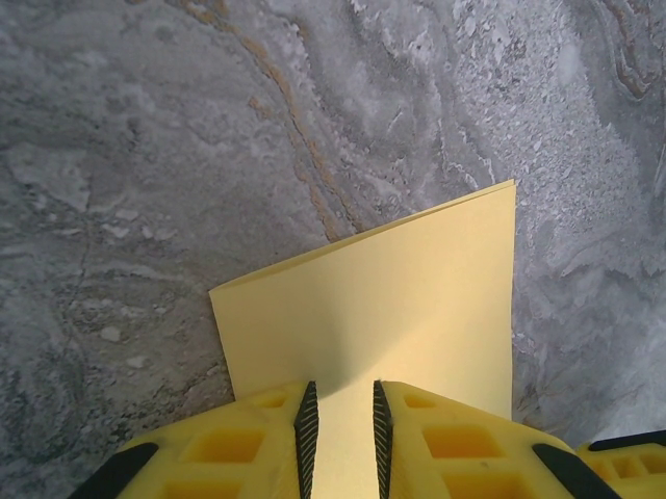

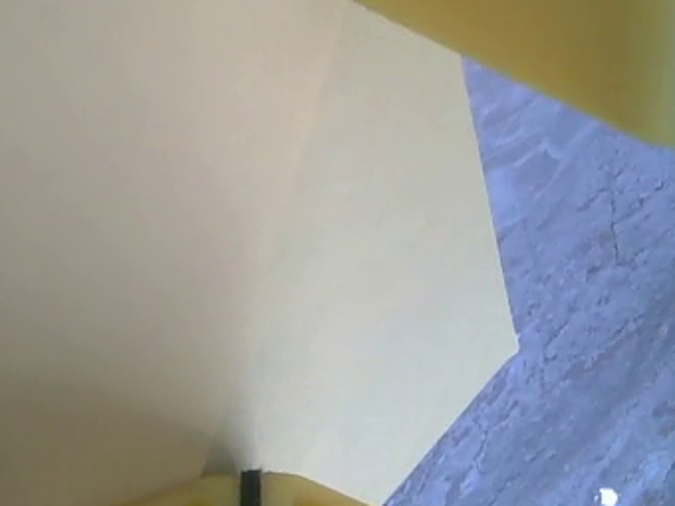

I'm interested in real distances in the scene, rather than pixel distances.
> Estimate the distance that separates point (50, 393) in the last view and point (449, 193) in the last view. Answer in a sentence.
It comes to 6.2 cm.
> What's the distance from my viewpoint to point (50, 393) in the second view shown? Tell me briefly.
About 7.2 cm.
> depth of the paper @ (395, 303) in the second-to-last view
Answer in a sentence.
It's roughly 10.4 cm from the lens.
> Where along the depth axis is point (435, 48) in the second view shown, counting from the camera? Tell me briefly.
10.1 cm or so.
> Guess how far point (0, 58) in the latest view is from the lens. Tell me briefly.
Around 6.0 cm.
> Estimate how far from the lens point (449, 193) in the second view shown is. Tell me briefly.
Roughly 11.1 cm.
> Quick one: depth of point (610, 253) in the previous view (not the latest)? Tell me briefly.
Roughly 17.6 cm from the viewpoint.
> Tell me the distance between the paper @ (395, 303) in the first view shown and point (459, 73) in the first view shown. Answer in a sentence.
I get 5.9 cm.
